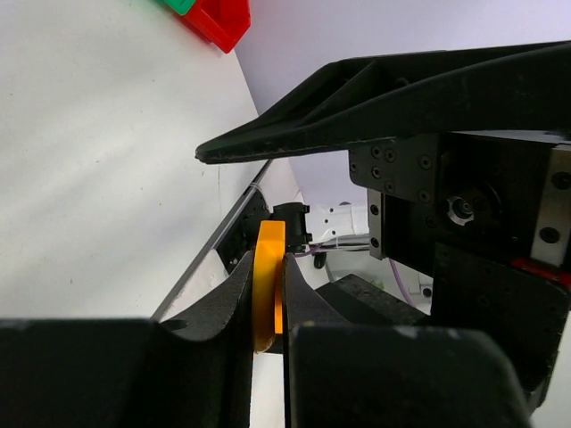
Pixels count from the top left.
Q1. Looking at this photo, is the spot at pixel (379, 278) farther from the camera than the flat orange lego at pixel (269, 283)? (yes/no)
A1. Yes

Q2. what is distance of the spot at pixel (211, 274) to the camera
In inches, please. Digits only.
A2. 22.2

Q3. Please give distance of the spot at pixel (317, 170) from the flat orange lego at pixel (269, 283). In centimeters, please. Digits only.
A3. 79.9

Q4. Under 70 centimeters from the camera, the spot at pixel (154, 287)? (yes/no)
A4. Yes

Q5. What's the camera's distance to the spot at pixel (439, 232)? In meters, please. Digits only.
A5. 0.164

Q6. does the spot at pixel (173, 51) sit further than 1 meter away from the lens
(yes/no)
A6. No

